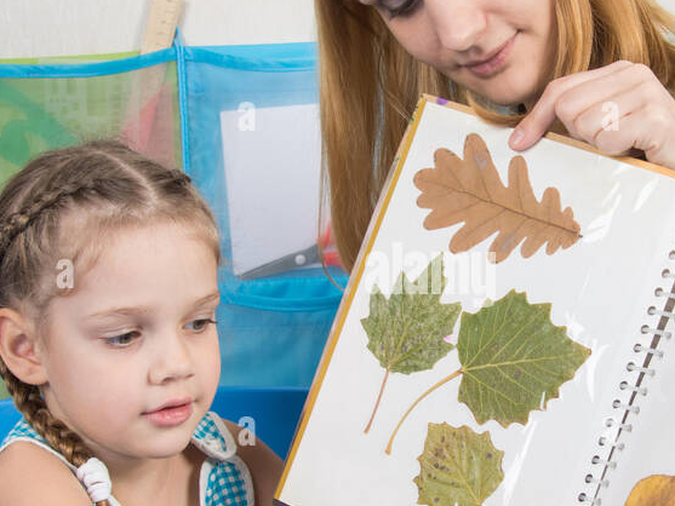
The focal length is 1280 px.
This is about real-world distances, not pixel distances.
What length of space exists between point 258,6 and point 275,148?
0.54 feet

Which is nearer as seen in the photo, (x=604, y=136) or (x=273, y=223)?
(x=604, y=136)

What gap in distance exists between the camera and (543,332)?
2.41 feet

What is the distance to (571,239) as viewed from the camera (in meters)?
0.74

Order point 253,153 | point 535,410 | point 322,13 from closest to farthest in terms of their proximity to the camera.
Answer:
point 535,410, point 322,13, point 253,153

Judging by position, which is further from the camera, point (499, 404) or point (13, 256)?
point (13, 256)

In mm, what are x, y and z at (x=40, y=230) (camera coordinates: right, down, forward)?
(-207, -15, 918)

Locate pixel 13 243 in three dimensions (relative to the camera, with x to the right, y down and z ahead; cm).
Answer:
(-23, -1, 94)

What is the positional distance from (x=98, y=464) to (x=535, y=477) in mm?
330

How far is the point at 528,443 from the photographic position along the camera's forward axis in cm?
72

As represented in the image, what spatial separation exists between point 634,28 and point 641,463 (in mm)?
452

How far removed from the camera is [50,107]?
1396 mm

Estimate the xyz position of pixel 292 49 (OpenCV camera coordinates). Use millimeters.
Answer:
(-47, -218, 1394)

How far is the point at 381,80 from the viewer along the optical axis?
3.88ft

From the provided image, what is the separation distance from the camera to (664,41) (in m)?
1.06

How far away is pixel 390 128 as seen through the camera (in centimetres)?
118

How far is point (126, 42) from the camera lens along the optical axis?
4.76 feet

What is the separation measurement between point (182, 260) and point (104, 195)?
73 mm

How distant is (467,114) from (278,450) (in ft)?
1.32

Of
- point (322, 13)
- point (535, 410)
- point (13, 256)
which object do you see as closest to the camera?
point (535, 410)

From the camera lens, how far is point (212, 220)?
948 mm

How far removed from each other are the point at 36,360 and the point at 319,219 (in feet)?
1.61

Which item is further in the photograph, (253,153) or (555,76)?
(253,153)
